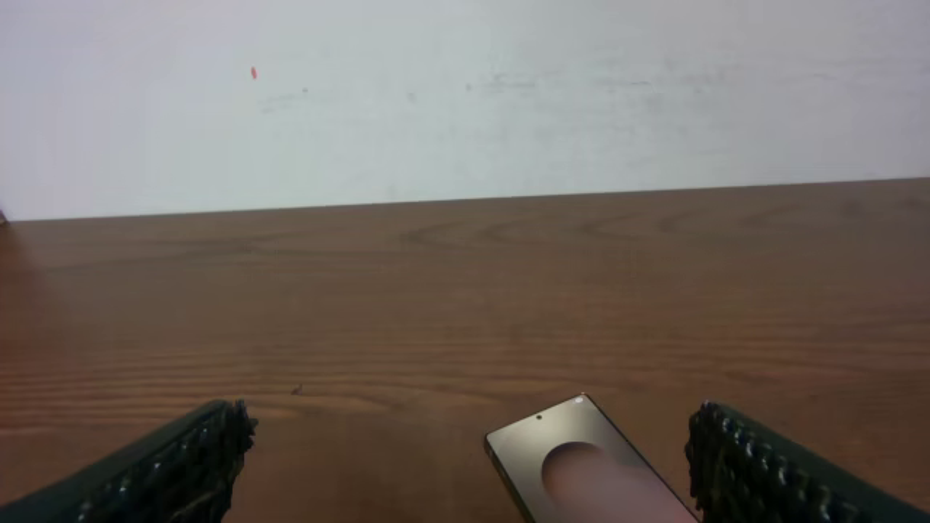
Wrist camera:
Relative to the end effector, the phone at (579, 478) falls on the right.
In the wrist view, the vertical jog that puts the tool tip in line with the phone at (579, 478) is 15 cm down.
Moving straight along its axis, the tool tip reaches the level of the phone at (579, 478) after 11 cm.
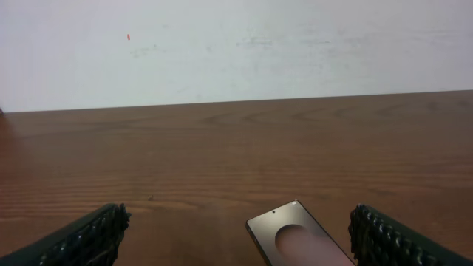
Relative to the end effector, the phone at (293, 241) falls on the right.
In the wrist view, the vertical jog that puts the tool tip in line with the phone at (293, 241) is 15 cm down.
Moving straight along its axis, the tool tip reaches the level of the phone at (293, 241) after 11 cm.
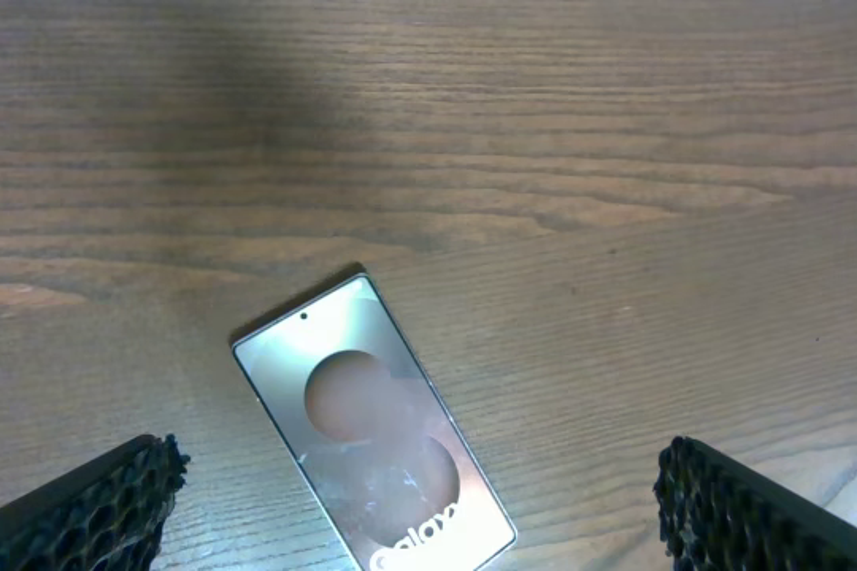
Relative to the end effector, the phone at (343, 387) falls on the left.
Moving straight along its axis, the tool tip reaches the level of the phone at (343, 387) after 14 cm.
